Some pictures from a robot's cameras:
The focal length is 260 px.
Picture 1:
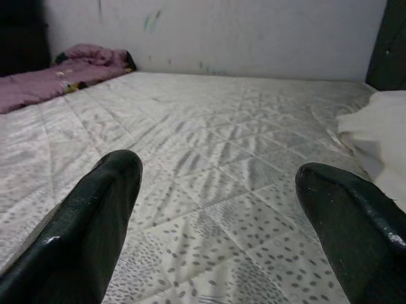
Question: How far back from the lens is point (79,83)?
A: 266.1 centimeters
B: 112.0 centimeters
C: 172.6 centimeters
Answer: B

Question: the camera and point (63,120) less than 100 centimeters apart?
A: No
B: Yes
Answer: B

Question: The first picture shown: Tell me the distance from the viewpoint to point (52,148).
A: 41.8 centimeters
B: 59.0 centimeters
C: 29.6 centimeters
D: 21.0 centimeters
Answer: B

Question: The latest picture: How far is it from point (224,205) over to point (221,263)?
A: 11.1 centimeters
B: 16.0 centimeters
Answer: A

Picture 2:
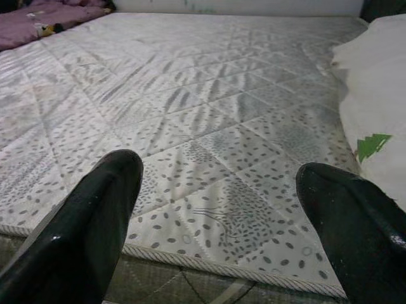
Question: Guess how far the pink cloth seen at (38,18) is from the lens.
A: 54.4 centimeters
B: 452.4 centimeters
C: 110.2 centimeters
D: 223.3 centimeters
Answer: C

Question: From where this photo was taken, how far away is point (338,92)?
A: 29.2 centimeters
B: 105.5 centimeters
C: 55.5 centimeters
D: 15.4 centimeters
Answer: C

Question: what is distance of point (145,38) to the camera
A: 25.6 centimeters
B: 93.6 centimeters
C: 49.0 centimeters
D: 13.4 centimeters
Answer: B

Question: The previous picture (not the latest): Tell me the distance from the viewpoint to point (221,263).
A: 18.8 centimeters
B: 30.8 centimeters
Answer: B

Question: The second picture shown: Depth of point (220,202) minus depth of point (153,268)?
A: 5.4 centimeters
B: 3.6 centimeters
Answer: A

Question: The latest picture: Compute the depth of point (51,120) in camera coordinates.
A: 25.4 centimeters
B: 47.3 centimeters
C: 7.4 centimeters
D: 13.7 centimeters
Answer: B

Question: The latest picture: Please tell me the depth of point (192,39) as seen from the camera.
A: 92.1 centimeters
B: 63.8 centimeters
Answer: A

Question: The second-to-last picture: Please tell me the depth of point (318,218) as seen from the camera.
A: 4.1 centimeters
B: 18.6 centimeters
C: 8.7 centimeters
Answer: C

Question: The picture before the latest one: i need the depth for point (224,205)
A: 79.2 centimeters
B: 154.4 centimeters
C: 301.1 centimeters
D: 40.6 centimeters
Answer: D

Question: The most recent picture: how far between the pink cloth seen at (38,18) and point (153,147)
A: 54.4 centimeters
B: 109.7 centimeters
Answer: B

